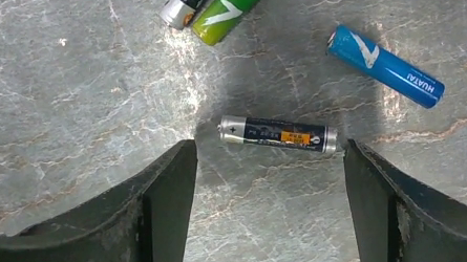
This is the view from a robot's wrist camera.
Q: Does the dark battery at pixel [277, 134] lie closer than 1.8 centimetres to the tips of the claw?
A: Yep
